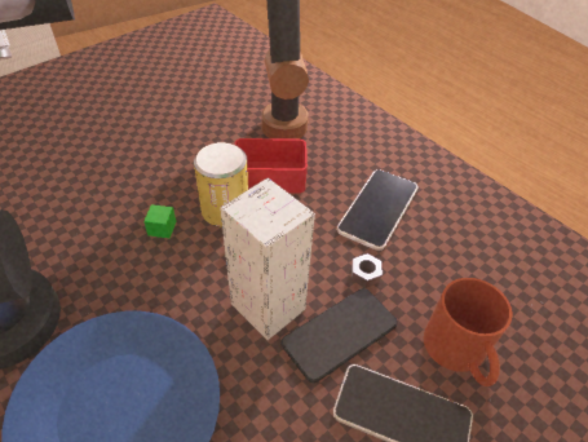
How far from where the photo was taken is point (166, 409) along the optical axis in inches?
21.99

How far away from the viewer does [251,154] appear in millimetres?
835

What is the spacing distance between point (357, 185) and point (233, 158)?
0.762 feet

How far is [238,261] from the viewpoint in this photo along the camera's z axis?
55.9 cm

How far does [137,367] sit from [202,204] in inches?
9.92

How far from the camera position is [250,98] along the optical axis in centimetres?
97.4

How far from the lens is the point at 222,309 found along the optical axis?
65.4 centimetres

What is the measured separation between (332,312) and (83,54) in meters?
0.817

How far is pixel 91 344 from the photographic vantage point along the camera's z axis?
0.598 meters

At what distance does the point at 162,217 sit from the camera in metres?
0.713

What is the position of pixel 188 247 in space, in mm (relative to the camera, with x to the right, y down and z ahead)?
(-157, 39, 721)

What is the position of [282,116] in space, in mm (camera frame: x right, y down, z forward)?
(-21, -182, 865)

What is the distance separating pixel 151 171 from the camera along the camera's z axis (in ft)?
2.712

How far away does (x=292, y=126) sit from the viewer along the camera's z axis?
2.838ft

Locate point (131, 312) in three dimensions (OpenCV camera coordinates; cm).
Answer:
(-20.8, 11.6, 61.8)
